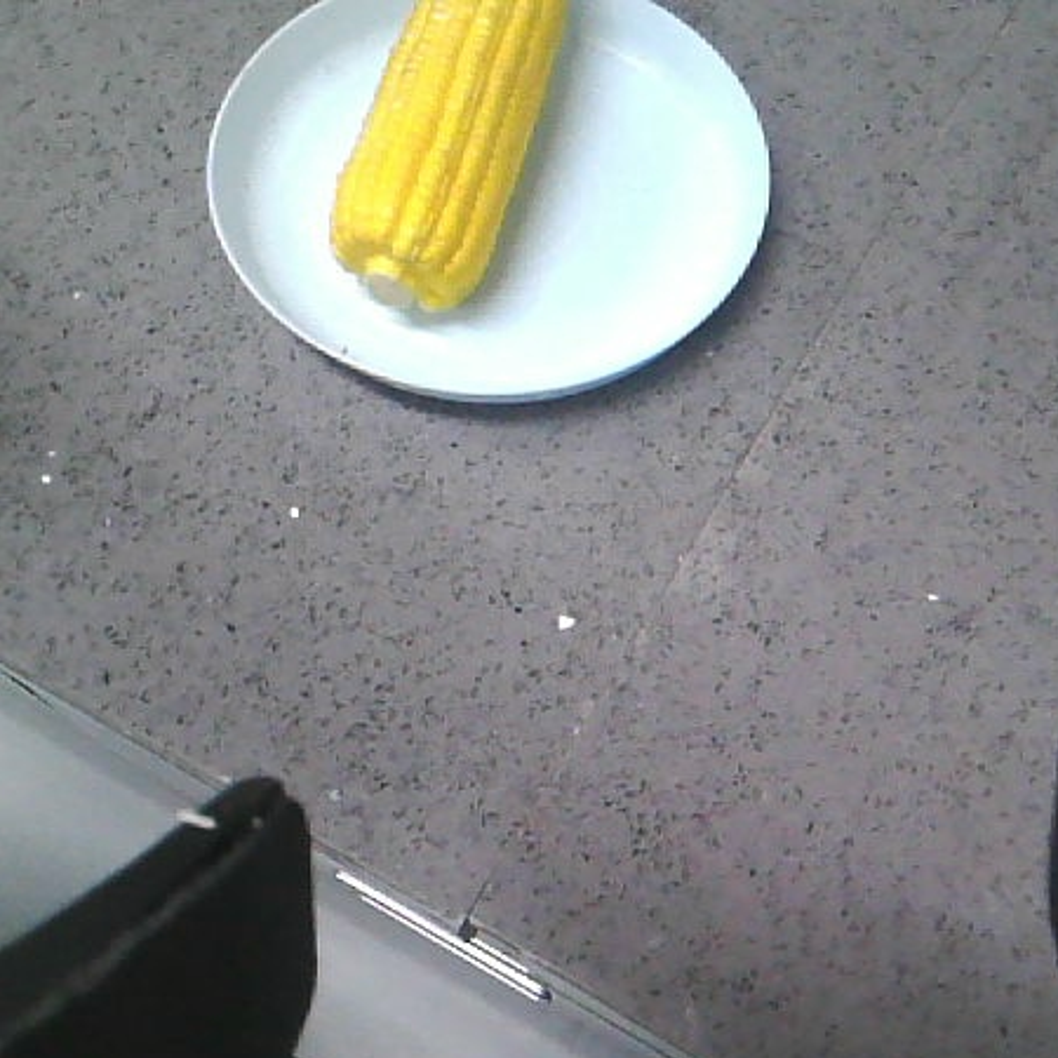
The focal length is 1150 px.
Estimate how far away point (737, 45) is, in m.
0.45
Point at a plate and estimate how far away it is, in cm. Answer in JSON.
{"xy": [640, 201], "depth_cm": 40.7}
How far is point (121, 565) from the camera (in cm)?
33.6
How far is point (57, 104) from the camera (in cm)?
40.5
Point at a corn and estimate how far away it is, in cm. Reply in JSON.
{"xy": [436, 158], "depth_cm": 34.7}
